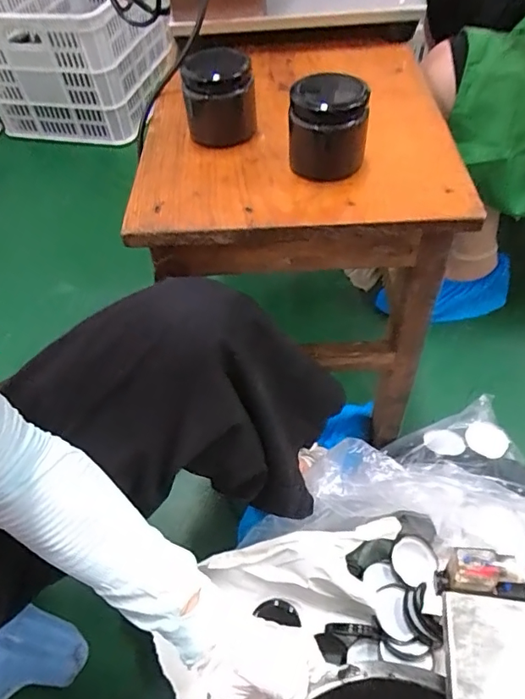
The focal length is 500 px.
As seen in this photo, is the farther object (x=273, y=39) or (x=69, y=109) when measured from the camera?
(x=69, y=109)

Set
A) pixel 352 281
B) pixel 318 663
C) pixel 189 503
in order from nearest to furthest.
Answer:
pixel 318 663
pixel 189 503
pixel 352 281

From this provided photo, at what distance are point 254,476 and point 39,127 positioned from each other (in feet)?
4.318

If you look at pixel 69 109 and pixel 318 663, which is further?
pixel 69 109

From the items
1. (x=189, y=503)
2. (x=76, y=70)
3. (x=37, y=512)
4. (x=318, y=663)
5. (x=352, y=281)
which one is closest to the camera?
(x=37, y=512)

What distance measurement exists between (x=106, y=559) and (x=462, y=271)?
0.756 meters

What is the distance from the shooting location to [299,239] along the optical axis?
1.367 ft

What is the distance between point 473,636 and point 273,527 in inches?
12.25

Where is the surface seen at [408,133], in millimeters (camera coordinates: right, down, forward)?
(141, -209, 480)

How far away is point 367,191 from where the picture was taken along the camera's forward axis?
420mm

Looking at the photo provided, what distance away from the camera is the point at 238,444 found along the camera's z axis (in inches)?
16.90

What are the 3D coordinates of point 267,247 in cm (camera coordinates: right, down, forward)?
(0.4, -8.8, 42.9)

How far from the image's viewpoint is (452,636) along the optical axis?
0.351m

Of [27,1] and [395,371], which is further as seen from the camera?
[27,1]

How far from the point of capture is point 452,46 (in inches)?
25.31

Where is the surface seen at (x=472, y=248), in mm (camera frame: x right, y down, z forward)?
(366, -176, 862)

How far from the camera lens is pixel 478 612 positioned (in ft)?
1.171

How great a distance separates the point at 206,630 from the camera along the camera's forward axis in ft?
1.204

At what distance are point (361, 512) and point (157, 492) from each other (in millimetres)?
281

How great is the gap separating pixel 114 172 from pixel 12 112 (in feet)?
1.094

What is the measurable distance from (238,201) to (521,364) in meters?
0.708

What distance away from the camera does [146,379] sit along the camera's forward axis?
15.22 inches

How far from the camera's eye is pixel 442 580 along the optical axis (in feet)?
1.262
